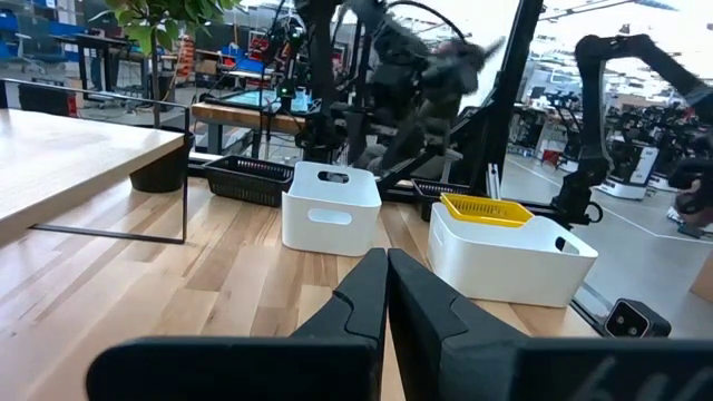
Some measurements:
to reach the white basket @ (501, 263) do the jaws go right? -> Yes.
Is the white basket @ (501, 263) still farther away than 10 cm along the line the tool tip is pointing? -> Yes.
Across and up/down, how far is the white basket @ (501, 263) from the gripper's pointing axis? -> 16.6 cm to the right, then 16.6 cm down.
